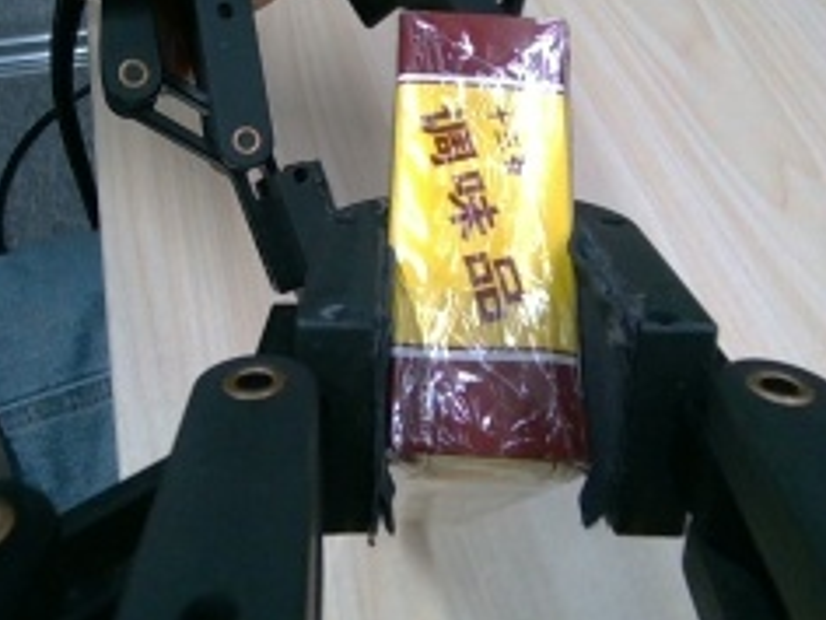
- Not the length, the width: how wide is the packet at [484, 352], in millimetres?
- Around 21 millimetres
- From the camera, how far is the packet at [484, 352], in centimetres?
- Around 8.7 centimetres
